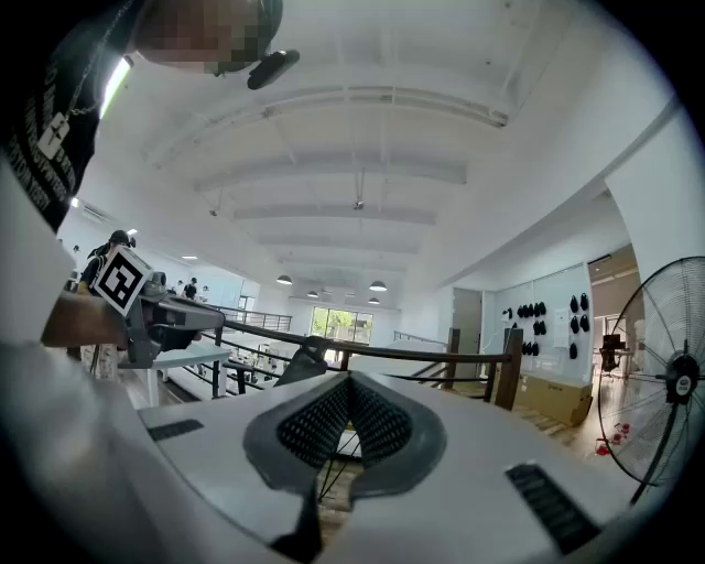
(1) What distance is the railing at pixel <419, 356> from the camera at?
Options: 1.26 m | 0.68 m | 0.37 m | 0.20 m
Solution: 1.26 m
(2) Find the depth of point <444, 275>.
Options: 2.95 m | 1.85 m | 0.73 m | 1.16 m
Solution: 2.95 m
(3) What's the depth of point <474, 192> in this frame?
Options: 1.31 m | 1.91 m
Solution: 1.91 m
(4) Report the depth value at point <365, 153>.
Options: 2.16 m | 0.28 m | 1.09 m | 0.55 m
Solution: 2.16 m
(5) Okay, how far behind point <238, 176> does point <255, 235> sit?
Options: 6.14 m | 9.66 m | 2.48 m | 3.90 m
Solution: 2.48 m
